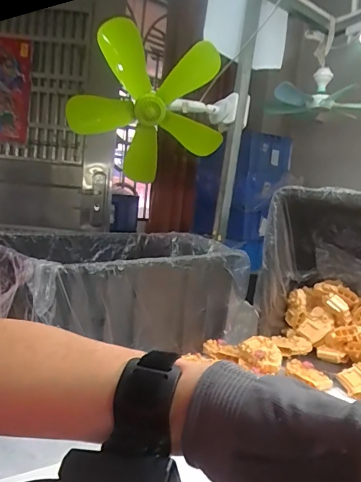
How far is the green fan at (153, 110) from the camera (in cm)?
90.0
